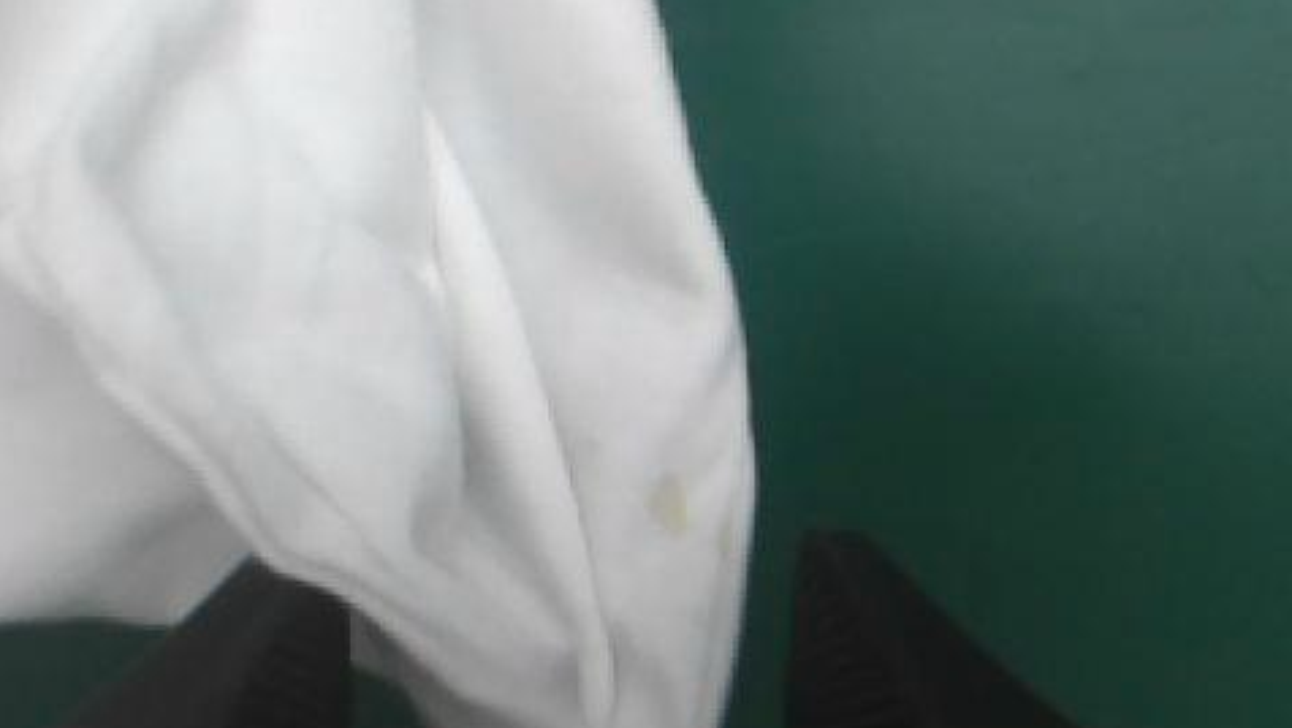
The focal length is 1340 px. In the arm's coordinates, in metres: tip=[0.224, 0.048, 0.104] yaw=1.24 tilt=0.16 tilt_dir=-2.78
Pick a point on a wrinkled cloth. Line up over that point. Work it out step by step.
Wrinkled cloth: at (413, 308)
Spot straight below the gripper: (591, 505)
Offset right in the picture ≈ -0.017 m
Offset up in the picture ≈ 0.027 m
Picture right, in the arm's axes = (cos(yaw), sin(yaw)) = (cos(1.24), sin(1.24)) = (0.325, 0.946)
Picture up, in the arm's axes = (-sin(yaw), cos(yaw)) = (-0.946, 0.325)
Move = offset right × picture right + offset up × picture up = -0.017 × (0.325, 0.946) + 0.027 × (-0.946, 0.325) = (-0.031, -0.007) m
Goal = tip + move = (0.224, 0.048) + (-0.031, -0.007) = (0.193, 0.041) m
Length of the move = √((-0.031)² + (-0.007)²) = 0.032 m
Lined up before the move (within 0.02 m)? 0.032 ≥ 0.02, so no
